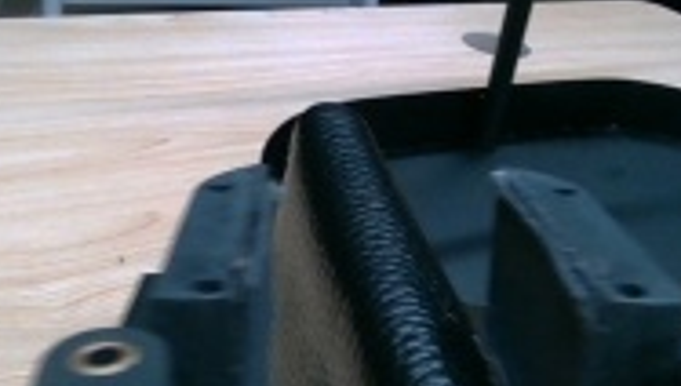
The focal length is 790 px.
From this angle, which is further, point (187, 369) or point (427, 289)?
point (427, 289)

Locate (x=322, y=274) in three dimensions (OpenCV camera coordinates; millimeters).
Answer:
(-3, 12, 118)

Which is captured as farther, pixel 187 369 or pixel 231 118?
pixel 231 118

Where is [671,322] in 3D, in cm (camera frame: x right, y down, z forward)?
(3.2, 1.3, 7.8)

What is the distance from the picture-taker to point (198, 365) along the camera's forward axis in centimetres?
7.7

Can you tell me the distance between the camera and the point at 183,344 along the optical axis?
7.6 centimetres

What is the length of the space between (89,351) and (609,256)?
0.178 feet

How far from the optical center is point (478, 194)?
1.206 ft

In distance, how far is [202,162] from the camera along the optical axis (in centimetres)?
35.9

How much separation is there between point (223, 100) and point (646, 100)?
0.235 metres

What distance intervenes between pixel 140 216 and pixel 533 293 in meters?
0.244

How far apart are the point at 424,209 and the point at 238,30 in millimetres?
226

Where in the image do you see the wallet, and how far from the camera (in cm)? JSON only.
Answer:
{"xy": [373, 300], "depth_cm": 9.7}

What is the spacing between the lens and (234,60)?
1.549ft

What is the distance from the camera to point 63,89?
399 mm

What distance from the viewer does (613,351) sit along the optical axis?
78mm

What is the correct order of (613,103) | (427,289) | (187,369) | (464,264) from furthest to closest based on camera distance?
1. (613,103)
2. (464,264)
3. (427,289)
4. (187,369)

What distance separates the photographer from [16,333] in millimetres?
246
